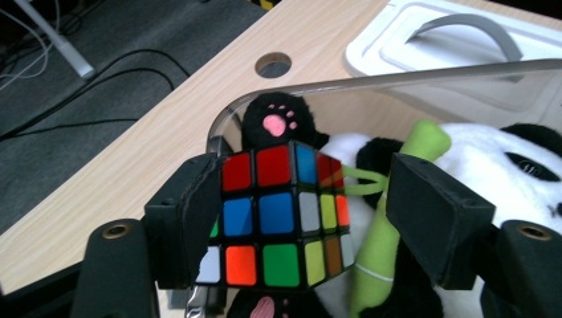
Query: Which has the larger distance to the camera, the puzzle cube at x=279, y=215 or the spot at pixel x=106, y=196?
Result: spot at pixel x=106, y=196
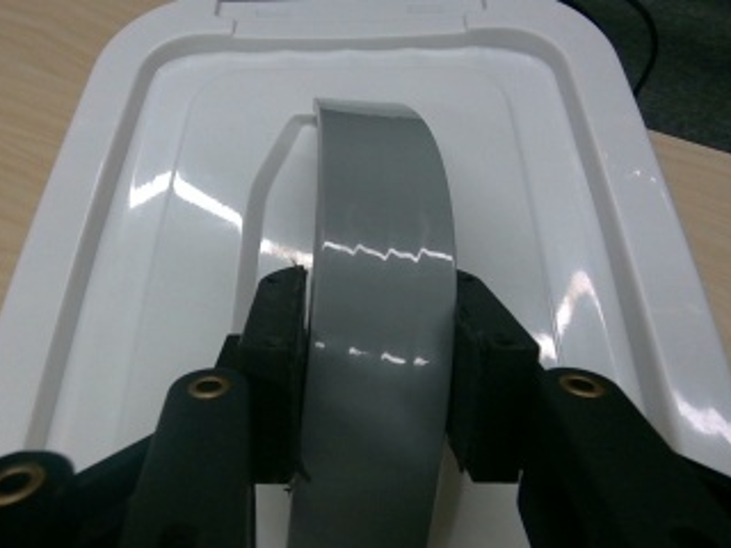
Query: Which has the larger distance to the camera, the spot at pixel x=26, y=524 or the grey handle at x=382, y=284?
Result: grey handle at x=382, y=284
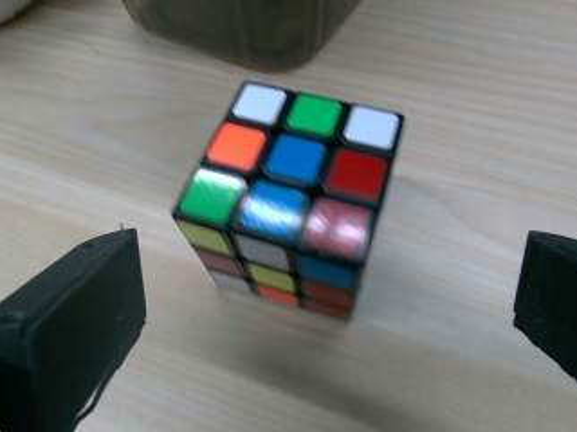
Query: Which has the larger distance to the camera, the spot at pixel x=62, y=153 or the colour-scrambled puzzle cube at x=291, y=193?
Result: spot at pixel x=62, y=153
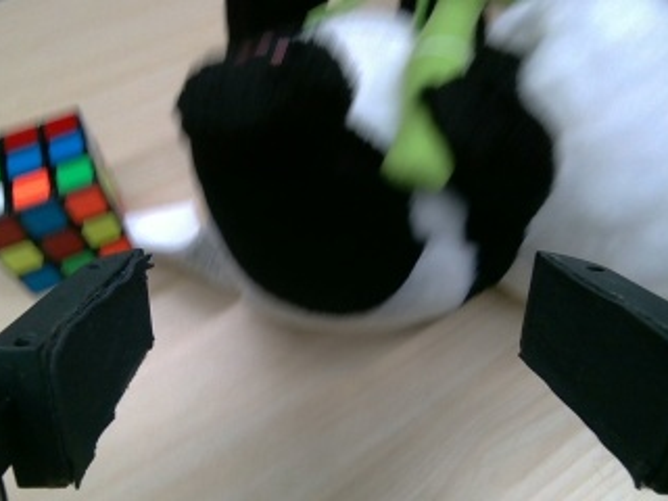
Query: Which has the larger distance to the camera, the spot at pixel x=406, y=126 or the spot at pixel x=207, y=460?
Result: spot at pixel x=207, y=460
